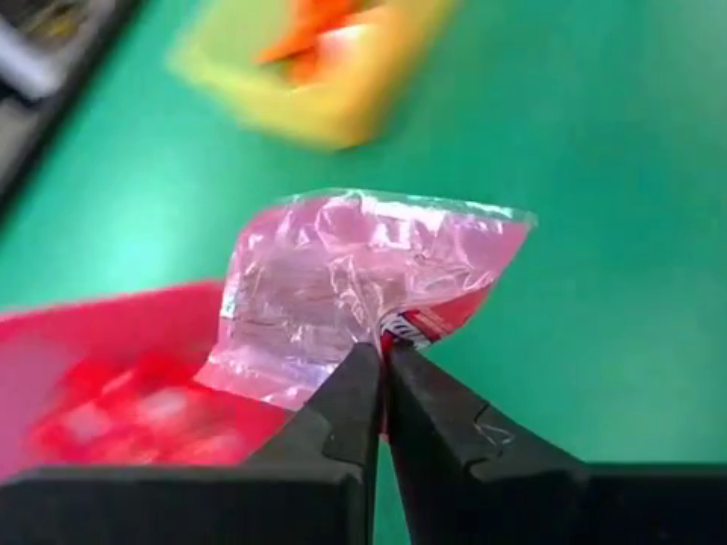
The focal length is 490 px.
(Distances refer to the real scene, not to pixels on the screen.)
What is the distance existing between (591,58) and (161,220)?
11.36 inches

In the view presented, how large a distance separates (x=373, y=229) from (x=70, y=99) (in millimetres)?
442

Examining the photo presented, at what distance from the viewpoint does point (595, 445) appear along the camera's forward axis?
207 millimetres

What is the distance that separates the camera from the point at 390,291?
0.119 m

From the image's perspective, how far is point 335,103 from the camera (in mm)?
283

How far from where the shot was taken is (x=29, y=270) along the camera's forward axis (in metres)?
0.365

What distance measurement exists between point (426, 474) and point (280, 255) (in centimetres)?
7.3

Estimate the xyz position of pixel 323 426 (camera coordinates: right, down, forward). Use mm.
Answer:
(-6, 21, 67)

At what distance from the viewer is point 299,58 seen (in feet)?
1.053

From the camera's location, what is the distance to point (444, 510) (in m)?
0.065

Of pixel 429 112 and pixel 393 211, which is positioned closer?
pixel 393 211

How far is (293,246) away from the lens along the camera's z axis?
129 mm

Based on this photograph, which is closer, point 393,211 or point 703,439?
point 393,211

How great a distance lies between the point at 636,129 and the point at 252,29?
10.46 inches

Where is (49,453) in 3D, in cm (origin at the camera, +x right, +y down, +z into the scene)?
(-17.7, 10.2, 26.4)

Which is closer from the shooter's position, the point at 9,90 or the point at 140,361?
the point at 140,361

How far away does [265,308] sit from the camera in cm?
13.0
